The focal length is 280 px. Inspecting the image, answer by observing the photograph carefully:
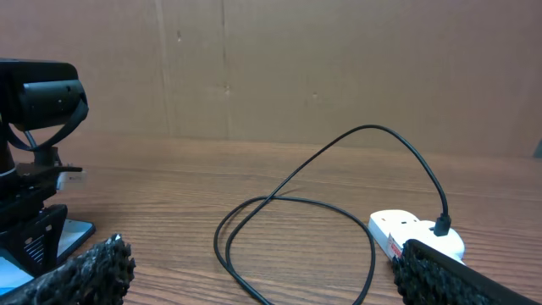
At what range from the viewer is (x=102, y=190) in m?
0.46

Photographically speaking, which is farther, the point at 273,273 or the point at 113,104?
the point at 113,104

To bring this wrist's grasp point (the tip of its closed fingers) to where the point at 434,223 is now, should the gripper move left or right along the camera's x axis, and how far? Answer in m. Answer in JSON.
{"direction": "right", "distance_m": 0.182}

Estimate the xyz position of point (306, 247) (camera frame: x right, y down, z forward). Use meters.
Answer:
(0.047, 0.120, 0.344)

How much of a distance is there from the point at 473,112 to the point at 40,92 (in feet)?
2.30

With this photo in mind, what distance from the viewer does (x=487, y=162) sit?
55.8cm

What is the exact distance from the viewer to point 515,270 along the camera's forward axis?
0.31m

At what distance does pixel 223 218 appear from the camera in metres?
0.39

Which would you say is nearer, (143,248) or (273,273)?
(273,273)

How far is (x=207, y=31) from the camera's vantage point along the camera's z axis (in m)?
0.56

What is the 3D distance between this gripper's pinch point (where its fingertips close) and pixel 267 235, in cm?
27.8

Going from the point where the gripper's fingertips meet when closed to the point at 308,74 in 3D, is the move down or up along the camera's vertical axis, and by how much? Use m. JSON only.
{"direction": "up", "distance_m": 0.194}

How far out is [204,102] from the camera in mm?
624

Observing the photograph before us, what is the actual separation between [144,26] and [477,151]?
2.488 ft

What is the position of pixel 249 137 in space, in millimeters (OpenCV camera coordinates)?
(-45, -33, 644)

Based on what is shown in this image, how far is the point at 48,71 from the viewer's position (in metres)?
0.27

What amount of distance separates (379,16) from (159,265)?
21.44 inches

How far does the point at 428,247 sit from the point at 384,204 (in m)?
0.37

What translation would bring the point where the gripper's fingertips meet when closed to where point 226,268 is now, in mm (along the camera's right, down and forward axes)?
(-47, 97, 214)

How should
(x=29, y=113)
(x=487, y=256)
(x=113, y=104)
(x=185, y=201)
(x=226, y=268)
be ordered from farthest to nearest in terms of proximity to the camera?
1. (x=113, y=104)
2. (x=185, y=201)
3. (x=487, y=256)
4. (x=226, y=268)
5. (x=29, y=113)

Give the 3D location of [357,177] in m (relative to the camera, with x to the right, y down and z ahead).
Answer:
(0.161, 0.047, 0.497)

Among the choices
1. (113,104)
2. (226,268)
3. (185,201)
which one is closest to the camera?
(226,268)

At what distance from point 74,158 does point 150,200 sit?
0.26 m

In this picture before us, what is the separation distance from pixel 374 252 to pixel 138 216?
325mm

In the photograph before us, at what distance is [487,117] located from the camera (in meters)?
0.55

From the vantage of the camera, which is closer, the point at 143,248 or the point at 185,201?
the point at 143,248

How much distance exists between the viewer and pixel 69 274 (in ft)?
0.21
